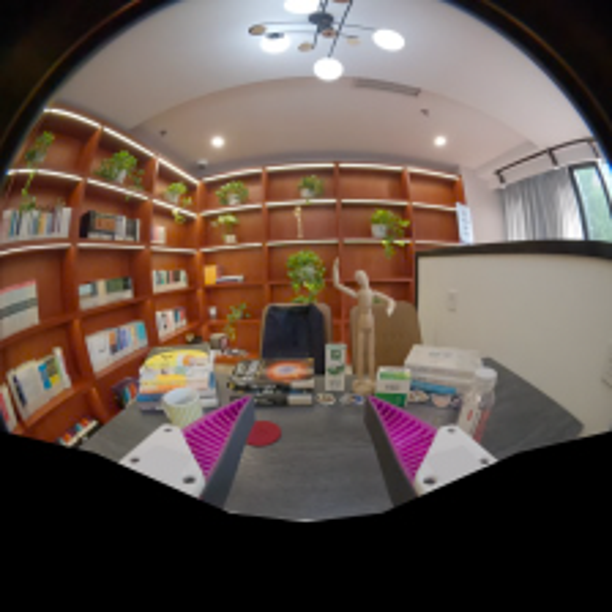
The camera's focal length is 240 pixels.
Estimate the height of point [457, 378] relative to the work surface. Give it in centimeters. 4.8
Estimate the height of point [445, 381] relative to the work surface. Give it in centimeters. 3.8
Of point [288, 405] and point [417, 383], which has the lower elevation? point [288, 405]
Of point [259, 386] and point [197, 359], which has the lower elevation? point [259, 386]
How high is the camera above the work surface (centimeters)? 33.8
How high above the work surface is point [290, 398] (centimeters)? 2.3
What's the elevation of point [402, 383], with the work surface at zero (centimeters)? 6.4
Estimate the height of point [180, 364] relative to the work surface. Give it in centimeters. 9.5
